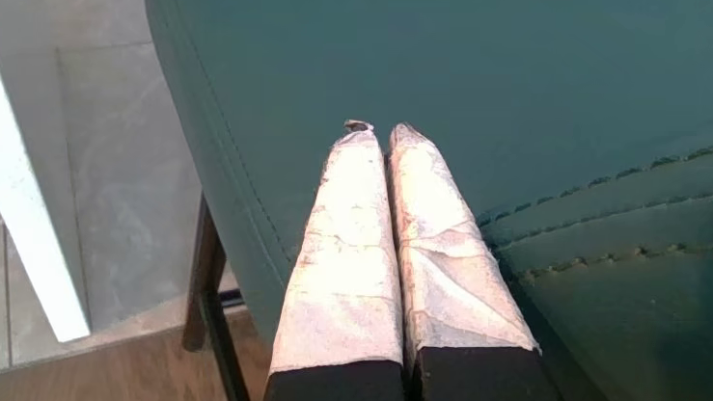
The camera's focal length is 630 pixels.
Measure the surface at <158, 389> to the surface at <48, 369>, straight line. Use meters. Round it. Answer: Best guess: 0.15 m.
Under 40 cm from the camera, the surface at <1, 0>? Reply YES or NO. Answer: NO
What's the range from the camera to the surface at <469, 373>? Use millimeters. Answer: It's about 76 mm away.
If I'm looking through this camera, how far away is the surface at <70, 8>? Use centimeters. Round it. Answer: I'd estimate 126 cm.
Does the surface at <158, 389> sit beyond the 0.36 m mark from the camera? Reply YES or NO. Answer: YES
